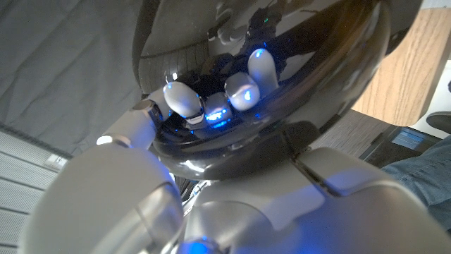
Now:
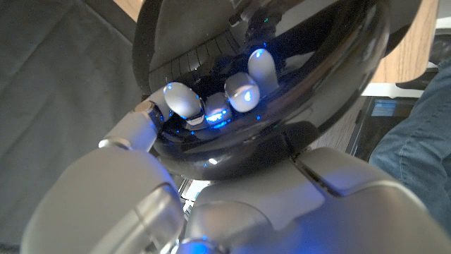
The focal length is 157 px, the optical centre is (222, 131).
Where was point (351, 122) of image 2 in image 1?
[367, 141]
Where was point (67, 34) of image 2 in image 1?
out of view
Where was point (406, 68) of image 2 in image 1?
[394, 114]
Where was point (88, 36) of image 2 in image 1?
out of view
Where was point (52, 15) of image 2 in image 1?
out of view
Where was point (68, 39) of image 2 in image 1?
out of view
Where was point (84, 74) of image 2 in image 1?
[127, 18]
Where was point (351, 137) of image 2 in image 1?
[361, 155]
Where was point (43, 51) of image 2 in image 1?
out of view
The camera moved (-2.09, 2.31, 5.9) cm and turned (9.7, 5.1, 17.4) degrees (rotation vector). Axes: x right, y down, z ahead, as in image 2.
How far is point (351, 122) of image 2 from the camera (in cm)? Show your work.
Match in image 1: (367, 141)
Lens distortion: small
With the camera's turn undone = (367, 141) rotated by (-9.7, -5.1, -17.4) degrees = (344, 127)
Parallax in x = 344 - 351 = -7 px, too small to triangulate
Depth ≈ 141.3 cm
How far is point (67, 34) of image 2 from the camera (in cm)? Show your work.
Match in image 1: out of view, so can't triangulate
Depth ≈ 49.7 cm
